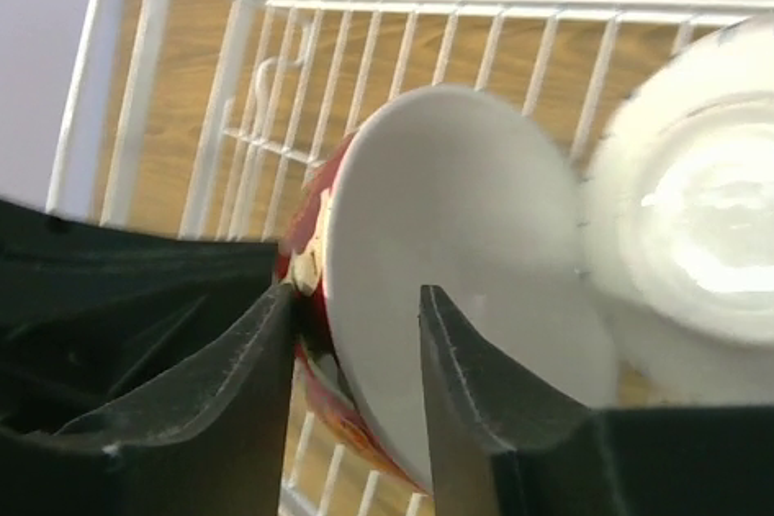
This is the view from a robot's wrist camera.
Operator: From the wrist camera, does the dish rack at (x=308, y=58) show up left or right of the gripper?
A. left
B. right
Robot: A
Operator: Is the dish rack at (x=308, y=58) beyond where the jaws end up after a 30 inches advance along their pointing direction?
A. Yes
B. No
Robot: B
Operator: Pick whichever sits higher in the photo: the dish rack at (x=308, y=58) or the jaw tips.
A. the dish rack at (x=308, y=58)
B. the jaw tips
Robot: A
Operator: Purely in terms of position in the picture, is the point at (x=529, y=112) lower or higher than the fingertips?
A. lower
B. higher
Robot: B
